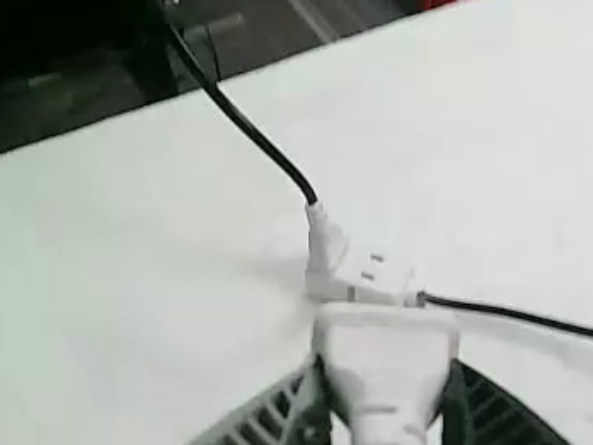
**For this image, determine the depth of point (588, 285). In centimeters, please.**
~33.6 cm

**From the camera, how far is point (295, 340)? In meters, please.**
~0.335 m

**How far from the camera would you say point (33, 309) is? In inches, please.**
~13.9 in

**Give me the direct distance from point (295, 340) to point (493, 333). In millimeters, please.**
~85 mm

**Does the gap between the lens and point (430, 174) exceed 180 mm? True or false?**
true

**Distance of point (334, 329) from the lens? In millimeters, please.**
~130 mm

